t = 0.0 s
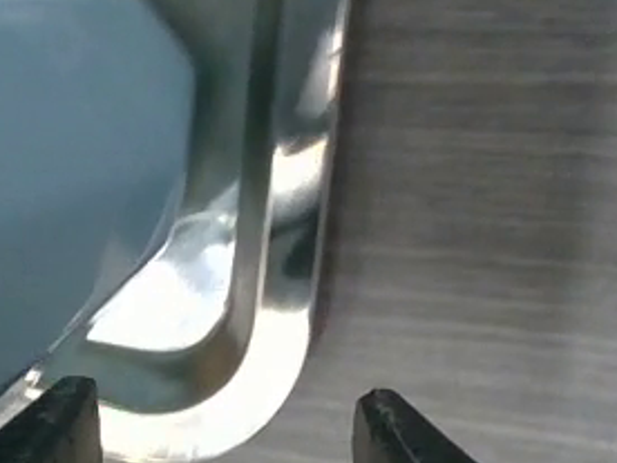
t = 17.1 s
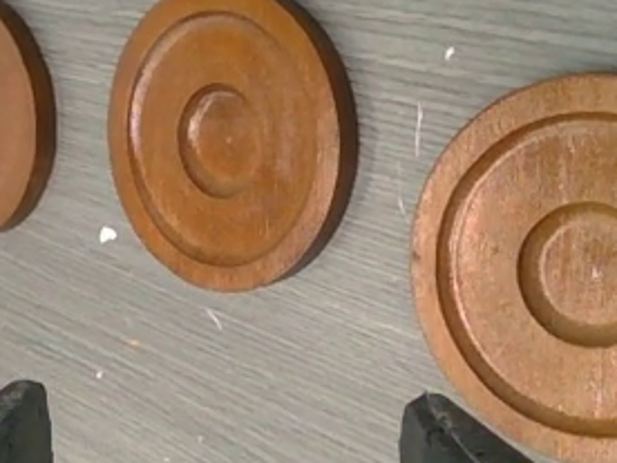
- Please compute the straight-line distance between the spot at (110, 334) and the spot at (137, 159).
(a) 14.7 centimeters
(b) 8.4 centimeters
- (b)
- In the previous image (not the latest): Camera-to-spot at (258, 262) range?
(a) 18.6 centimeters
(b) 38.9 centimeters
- (a)
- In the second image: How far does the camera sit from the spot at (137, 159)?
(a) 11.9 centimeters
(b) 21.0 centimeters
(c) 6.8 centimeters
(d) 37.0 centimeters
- (d)
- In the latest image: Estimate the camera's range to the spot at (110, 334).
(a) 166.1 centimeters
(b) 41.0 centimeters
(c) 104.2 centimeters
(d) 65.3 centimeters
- (b)
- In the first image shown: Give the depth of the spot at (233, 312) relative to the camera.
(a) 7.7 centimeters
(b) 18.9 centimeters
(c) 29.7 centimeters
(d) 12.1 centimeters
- (b)
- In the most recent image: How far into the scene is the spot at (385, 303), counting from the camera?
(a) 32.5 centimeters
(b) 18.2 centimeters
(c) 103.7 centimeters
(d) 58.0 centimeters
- (a)
